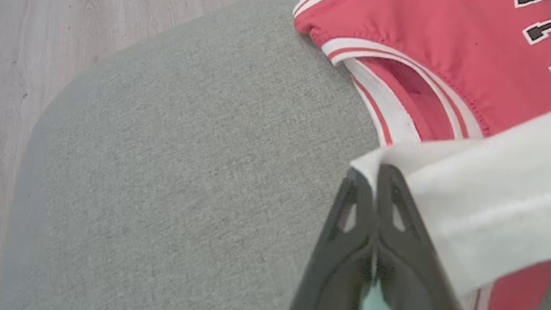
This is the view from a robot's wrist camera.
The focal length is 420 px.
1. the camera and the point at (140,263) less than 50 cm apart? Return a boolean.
true
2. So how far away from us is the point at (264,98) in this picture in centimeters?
approximately 27 cm
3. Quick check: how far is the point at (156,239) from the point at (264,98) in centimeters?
approximately 10 cm
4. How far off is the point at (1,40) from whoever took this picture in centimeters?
approximately 118 cm
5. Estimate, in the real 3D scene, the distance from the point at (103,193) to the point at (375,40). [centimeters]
approximately 19 cm
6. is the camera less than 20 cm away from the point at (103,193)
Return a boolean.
false
